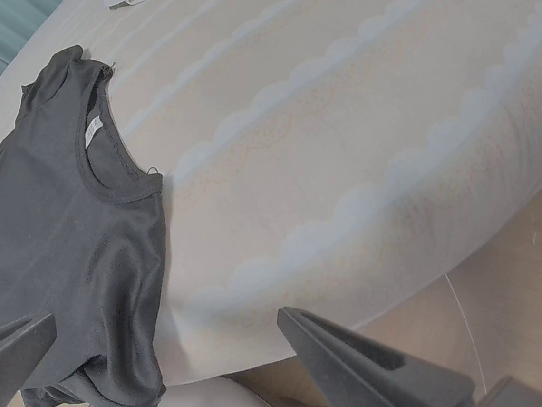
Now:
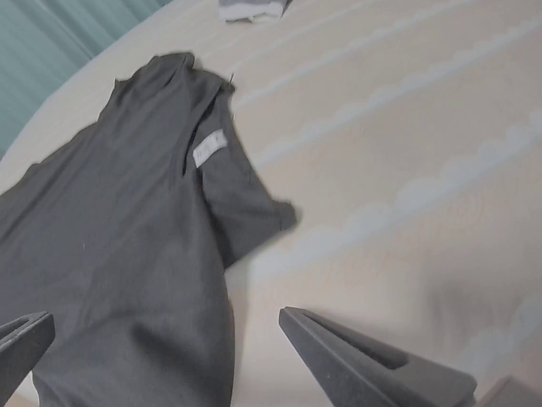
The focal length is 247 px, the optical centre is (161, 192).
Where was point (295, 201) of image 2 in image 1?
[148, 157]
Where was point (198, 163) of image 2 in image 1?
[86, 147]
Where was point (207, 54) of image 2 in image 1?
[94, 44]
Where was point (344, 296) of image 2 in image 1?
[181, 219]
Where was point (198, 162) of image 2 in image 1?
[86, 146]
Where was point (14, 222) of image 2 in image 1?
out of view
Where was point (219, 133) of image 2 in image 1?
[97, 117]
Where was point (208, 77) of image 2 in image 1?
[93, 67]
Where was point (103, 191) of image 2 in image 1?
[26, 189]
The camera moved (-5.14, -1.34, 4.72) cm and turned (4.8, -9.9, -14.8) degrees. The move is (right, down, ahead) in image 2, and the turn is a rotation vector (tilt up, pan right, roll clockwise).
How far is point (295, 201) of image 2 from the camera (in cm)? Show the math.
In image 1: (148, 157)
Lens distortion: too large to triangulate
Estimated depth ≈ 13.2 cm
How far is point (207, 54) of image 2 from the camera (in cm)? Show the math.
In image 1: (94, 44)
Lens distortion: too large to triangulate
Estimated depth ≈ 33.5 cm
